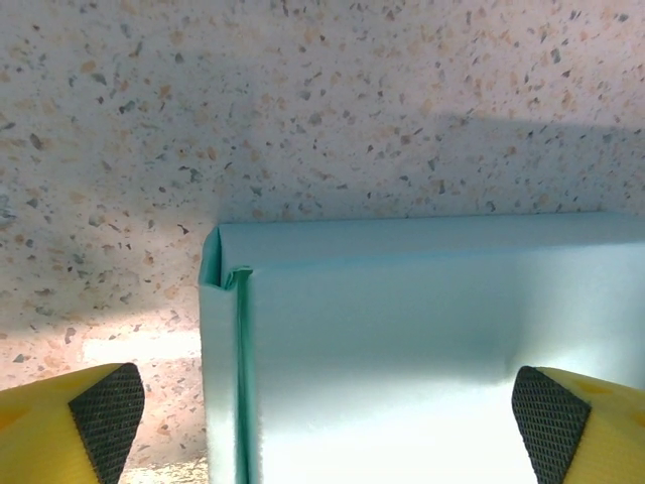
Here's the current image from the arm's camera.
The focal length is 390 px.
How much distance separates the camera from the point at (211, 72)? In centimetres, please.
approx. 9.9 centimetres
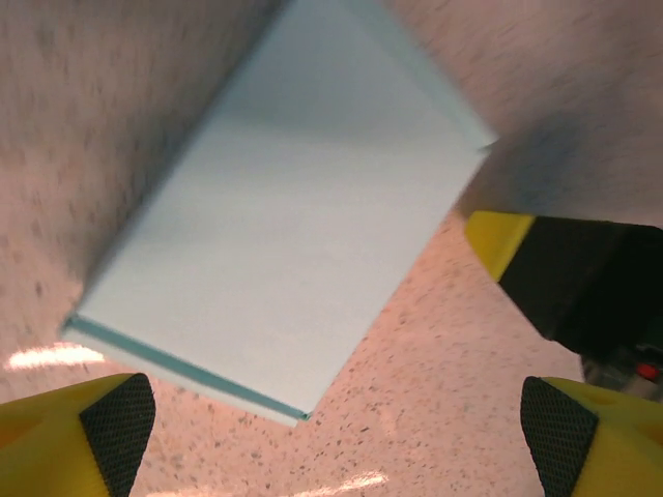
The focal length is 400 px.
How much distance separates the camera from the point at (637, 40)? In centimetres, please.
approx. 25.3 centimetres
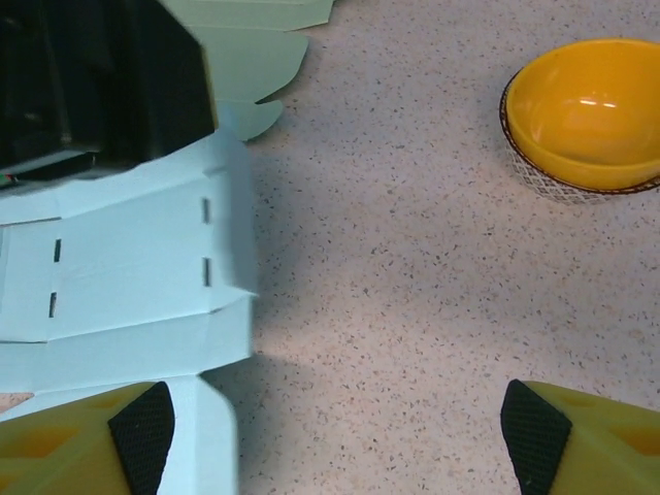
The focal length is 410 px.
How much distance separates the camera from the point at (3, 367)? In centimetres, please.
approx. 29.8 centimetres
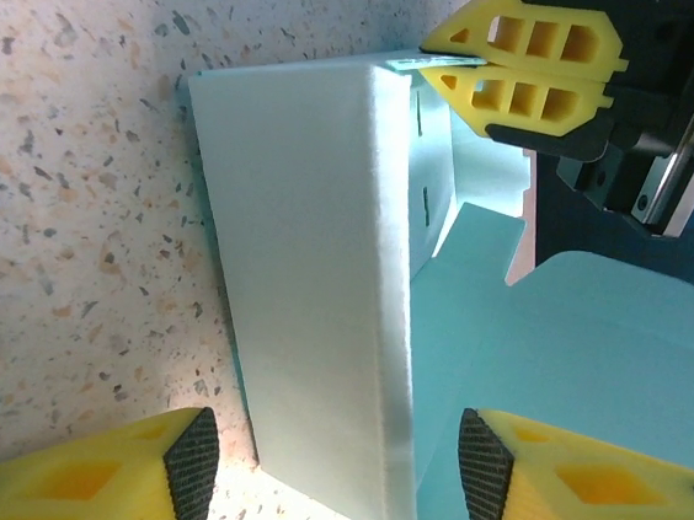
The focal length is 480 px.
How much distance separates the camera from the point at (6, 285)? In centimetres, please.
approx. 7.0 centimetres
